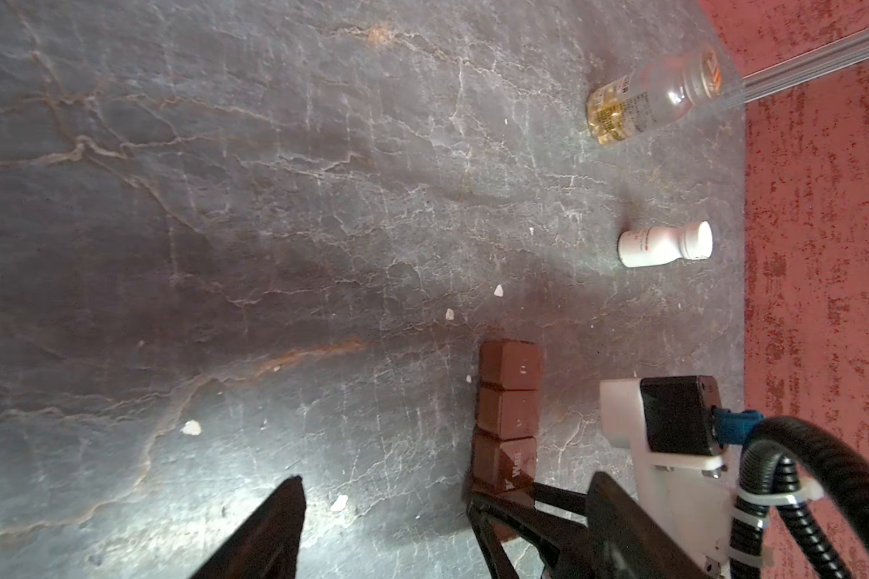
Image-frame direction for moving the white cap seen at <696, 236> into line with the gripper: left or right?
A: left
B: right
Answer:
A
Does the white bottle seen at <657, 245> have to move left or right to be centred horizontally in the picture?
A: right
B: left
Answer:
B
